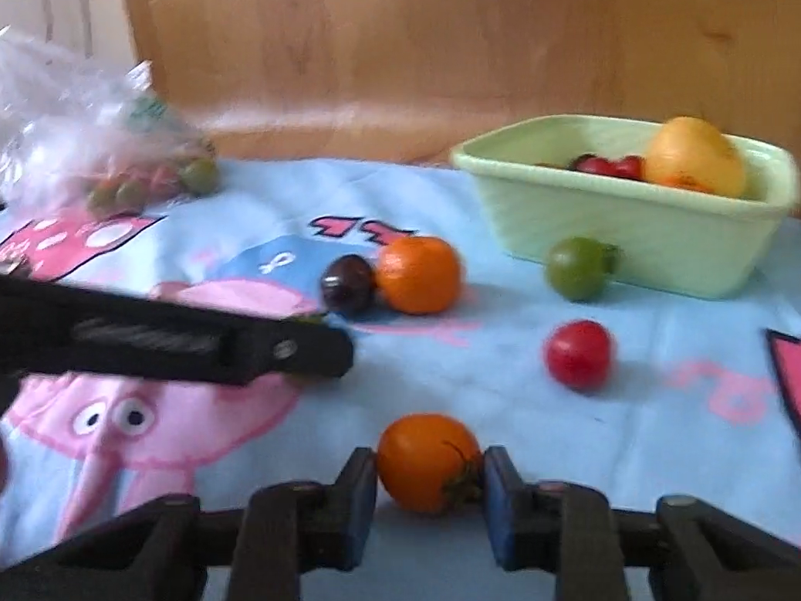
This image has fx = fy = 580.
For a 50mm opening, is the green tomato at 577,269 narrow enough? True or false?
true
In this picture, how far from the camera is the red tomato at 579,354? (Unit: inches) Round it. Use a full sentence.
Along the camera's viewing axis, the red tomato at 579,354 is 8in out.
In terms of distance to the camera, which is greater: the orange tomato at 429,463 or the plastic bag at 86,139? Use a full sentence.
Measured from the camera, the farther of the orange tomato at 429,463 and the plastic bag at 86,139 is the plastic bag.
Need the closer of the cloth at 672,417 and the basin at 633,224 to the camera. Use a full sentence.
In the comparison between the cloth at 672,417 and the basin at 633,224, the closer to the camera is the cloth.
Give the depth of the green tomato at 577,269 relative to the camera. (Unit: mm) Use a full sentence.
The green tomato at 577,269 appears at a camera distance of 240mm.
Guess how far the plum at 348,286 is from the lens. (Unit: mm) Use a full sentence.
The plum at 348,286 has a depth from the camera of 243mm.
